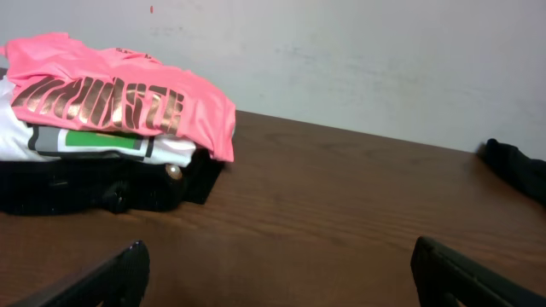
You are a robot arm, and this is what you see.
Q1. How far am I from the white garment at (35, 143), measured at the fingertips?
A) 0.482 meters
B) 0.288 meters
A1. B

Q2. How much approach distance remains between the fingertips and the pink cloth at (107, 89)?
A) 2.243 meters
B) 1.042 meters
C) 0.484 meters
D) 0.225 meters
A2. D

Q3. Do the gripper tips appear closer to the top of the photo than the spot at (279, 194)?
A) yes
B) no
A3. B

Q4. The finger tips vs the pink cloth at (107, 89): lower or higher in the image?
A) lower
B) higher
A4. A

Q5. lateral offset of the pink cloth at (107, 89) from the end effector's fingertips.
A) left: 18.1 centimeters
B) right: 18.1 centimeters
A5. A

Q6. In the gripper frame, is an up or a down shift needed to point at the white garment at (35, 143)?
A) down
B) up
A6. A

